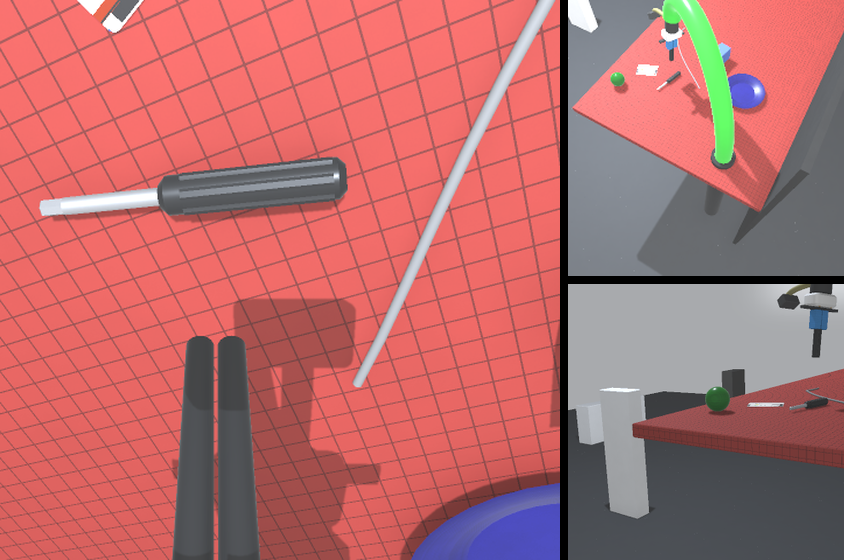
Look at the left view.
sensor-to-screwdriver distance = 232 millimeters.
